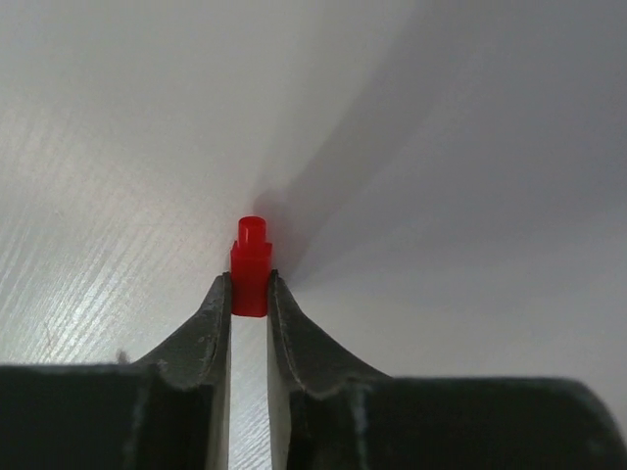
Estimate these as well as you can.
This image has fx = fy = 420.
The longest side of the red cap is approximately 34 mm.
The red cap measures 13 mm across.
